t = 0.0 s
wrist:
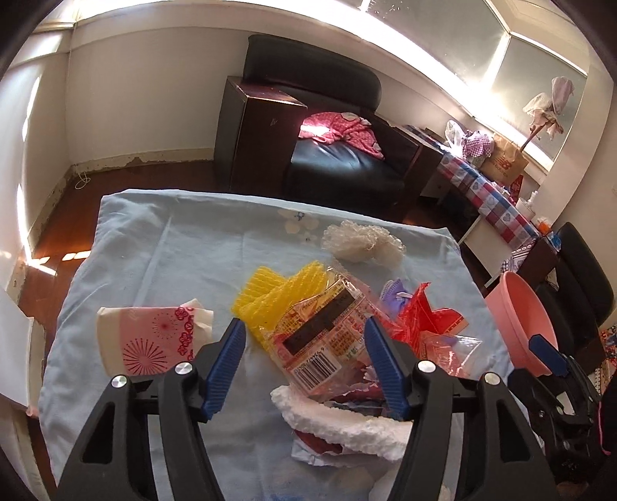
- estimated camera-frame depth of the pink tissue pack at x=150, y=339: 12.0 cm
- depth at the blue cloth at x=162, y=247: 20.3 cm
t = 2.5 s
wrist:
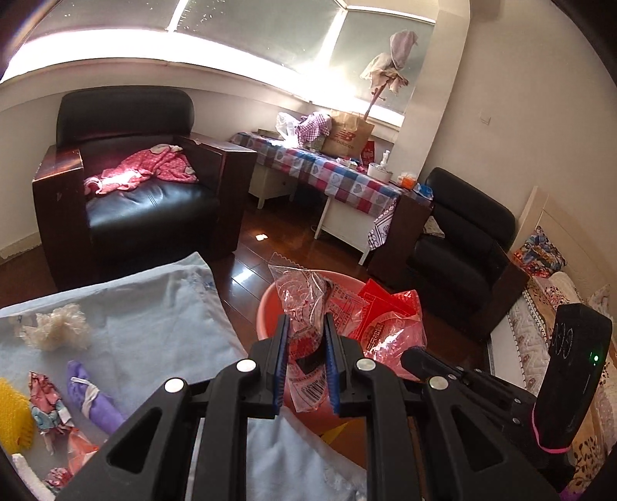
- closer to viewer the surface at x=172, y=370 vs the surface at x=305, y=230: The surface at x=172, y=370
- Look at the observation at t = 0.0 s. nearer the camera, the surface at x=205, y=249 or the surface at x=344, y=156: The surface at x=205, y=249
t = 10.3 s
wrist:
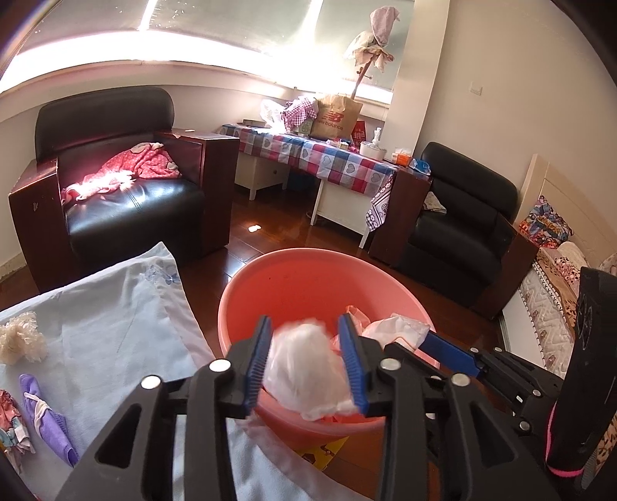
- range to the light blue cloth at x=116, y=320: 18.3 cm
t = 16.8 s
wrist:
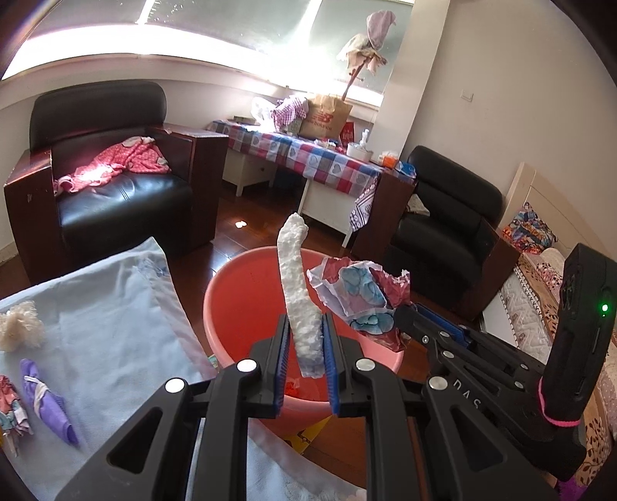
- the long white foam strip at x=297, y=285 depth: 12.4 cm
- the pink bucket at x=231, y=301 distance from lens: 27.1 cm
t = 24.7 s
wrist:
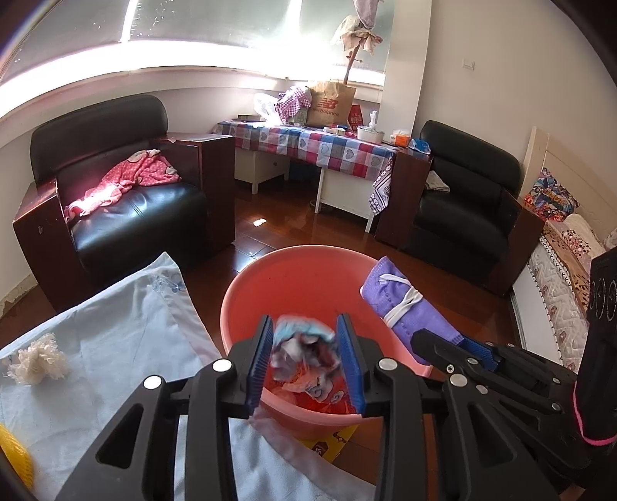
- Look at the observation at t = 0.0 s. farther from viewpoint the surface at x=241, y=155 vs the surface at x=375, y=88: The surface at x=375, y=88
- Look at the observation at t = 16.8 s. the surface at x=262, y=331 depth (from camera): 36.8 cm
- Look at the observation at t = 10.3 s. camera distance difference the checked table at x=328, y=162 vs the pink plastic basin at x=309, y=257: 96.5 cm
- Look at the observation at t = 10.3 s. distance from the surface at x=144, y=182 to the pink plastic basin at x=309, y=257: 85.5 cm
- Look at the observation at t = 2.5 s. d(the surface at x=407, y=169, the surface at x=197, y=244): 154.2 cm
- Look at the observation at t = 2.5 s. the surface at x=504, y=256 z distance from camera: 100.5 cm
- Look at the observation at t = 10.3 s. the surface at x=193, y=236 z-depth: 89.2 cm
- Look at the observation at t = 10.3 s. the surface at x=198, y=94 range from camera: 114.8 cm
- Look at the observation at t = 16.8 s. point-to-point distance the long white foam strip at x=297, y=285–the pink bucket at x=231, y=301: 17.2 cm
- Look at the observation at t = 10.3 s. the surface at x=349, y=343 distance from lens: 9.9 cm
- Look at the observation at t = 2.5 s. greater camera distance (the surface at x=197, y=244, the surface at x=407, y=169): The surface at x=407, y=169
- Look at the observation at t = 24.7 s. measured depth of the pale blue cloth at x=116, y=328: 20.3 cm
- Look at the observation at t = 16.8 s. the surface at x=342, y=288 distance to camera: 18.5 cm
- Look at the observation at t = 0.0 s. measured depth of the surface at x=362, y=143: 101.1 cm
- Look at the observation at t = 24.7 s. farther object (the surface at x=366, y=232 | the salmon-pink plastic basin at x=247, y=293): The surface at x=366, y=232
